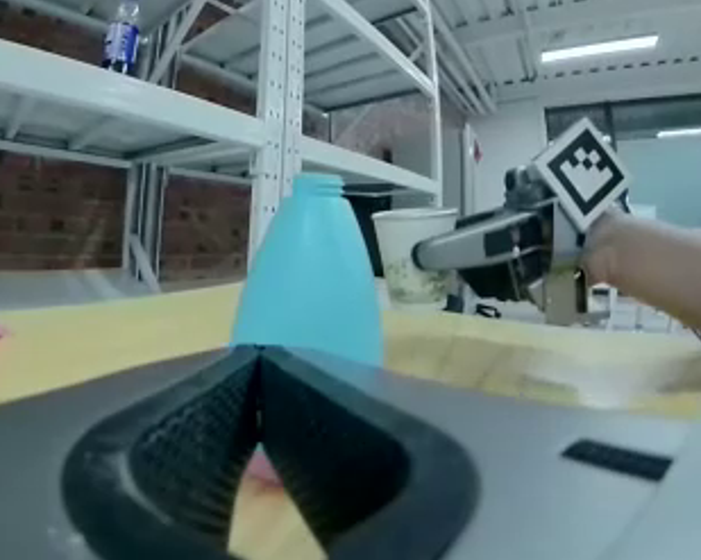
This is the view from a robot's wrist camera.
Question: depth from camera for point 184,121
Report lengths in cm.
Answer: 40.9 centimetres

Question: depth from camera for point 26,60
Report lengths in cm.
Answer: 21.0 centimetres

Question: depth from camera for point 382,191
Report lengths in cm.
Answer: 164.1 centimetres

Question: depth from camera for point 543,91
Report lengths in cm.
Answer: 415.3 centimetres

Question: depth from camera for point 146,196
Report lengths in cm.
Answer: 89.8 centimetres

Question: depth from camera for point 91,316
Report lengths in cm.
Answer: 29.3 centimetres

